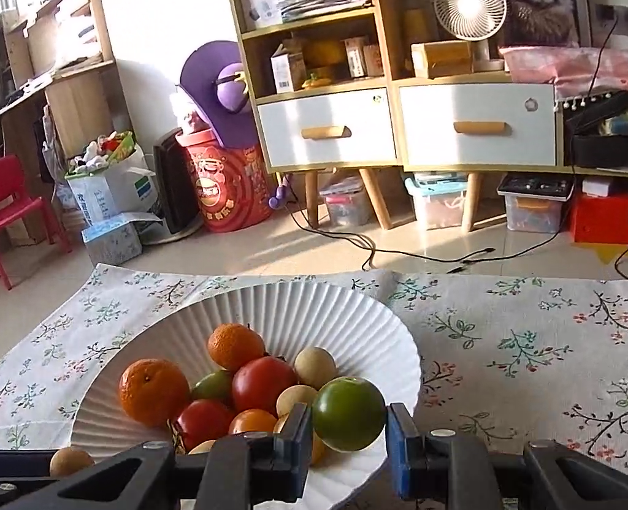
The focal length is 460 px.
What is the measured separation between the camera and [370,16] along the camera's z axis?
1.032m

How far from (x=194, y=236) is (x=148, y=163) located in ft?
1.329

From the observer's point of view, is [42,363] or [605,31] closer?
[42,363]

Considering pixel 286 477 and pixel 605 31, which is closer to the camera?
pixel 286 477

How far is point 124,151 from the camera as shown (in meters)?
1.572

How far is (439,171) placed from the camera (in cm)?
113.0

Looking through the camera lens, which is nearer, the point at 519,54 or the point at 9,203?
the point at 519,54

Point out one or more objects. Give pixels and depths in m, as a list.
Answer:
- green tomato (348, 413): 0.134 m

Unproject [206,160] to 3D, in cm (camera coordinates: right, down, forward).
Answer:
(-32.8, -29.4, 136.0)

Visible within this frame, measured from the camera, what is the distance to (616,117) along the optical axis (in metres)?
0.803

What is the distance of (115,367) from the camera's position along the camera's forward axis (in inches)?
11.19

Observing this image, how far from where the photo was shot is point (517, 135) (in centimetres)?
94.2

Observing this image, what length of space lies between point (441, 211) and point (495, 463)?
1.136 meters

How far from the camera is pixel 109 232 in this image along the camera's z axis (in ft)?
4.677

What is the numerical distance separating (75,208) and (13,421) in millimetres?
1588

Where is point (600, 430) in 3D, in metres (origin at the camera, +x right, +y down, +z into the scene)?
(0.153, 0.090, 0.196)

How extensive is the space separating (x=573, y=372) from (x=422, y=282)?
148mm

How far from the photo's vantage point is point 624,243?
92.9 centimetres
